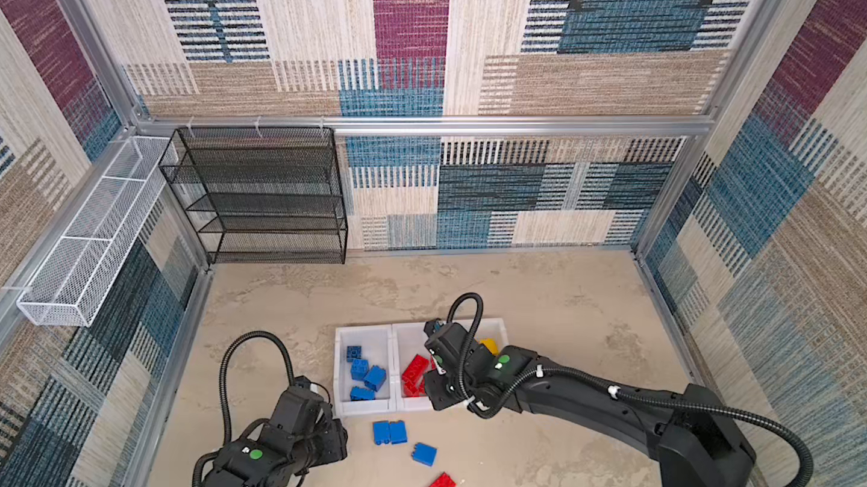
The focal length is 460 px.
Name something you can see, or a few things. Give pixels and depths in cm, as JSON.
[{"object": "black wire shelf rack", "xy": [252, 194], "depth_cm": 111.4}, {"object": "blue lego pair back", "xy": [390, 433], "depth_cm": 89.7}, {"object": "white wire mesh basket", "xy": [80, 270], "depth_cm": 73.8}]
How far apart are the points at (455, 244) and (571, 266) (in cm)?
31.1
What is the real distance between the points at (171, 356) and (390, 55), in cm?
83.1
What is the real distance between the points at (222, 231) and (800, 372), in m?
1.237
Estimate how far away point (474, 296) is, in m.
0.722
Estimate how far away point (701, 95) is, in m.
0.940
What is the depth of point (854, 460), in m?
0.683
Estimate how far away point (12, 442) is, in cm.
66.1
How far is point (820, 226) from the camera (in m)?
0.723
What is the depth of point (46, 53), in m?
0.730
